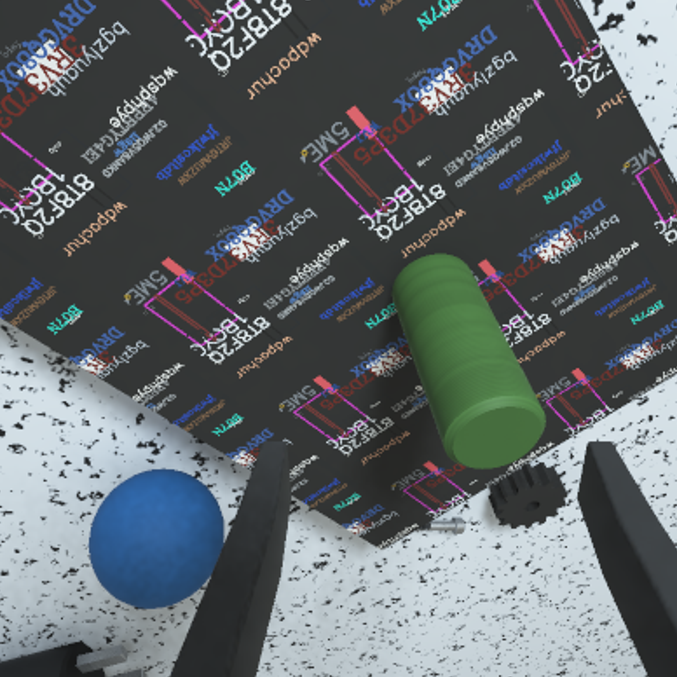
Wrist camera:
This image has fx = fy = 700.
Distance of the book at x=281, y=131 from camera < 7.3cm?
No
Give the depth of the cylinder at x=466, y=365 relative to the camera. I need it in centimetres. Tell me briefly.
Its depth is about 14.0cm.
What's the camera depth reading for the gear at x=527, y=496? I need it in centimetres. Tell me briefly.
Around 26.9cm.
How far does the ball at x=156, y=538 lie from the point of view of this shot? I need it in centimetres. Tell me briefly.
Estimated at 21.1cm.
What distance separates the bolt at x=445, y=526 from the camera? I need it in centimetres. Tell me briefly.
I'd estimate 28.3cm.
Which one is closer to the lens, the surface at x=391, y=527 or the surface at x=159, y=332, in this image? Tell me briefly.
The surface at x=159, y=332 is the nearer one.
Is the surface at x=30, y=430 at less than 42cm from the camera?
Yes
